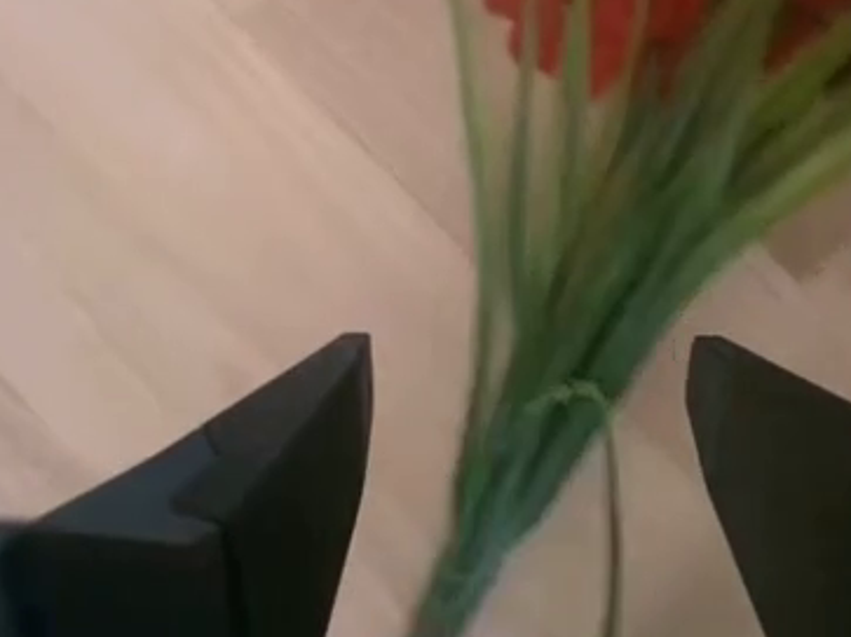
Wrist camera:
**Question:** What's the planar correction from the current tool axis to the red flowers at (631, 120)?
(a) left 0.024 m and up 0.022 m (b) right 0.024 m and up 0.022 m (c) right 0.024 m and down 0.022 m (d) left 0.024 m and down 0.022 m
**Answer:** b

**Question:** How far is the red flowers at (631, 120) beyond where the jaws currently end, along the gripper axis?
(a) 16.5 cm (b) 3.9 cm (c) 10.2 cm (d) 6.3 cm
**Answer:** d

